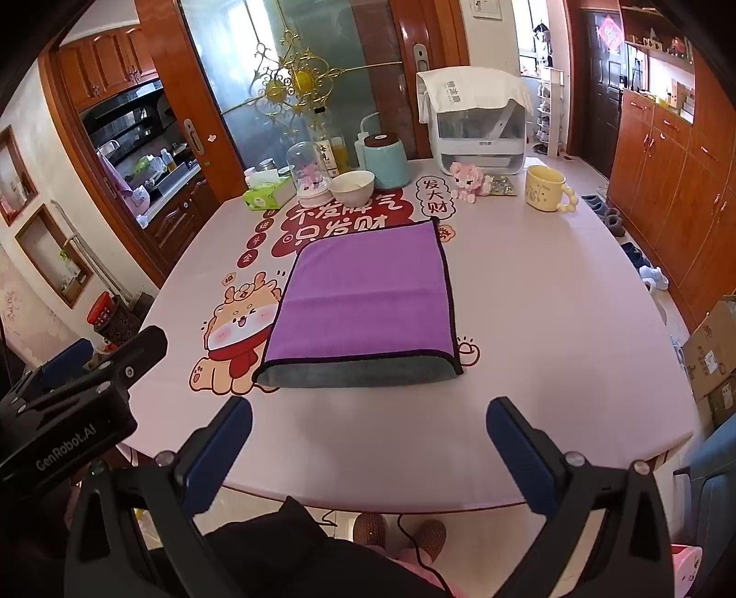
Let me know the depth of point <249, 483>.
(a) 12.1 in
(b) 6.8 in
(c) 37.7 in
(d) 21.3 in
Answer:
a
Between point <281, 194> and point <576, 329>, how far is it?
(a) 65.2 in
(b) 30.4 in
Answer:
b
From this vantage point, how far off is point <281, 194>?
(a) 16.7 in
(b) 9.9 in
(c) 48.0 in
(d) 28.3 in
Answer:
d
Say which is more distant from the camera: point <344, 212> or point <576, 329>.
(a) point <344, 212>
(b) point <576, 329>
Answer:
a
Checking: how far is point <477, 178> from point <600, 267>?
(a) 20.4 in
(b) 32.5 in
(c) 51.6 in
(d) 12.8 in
Answer:
d
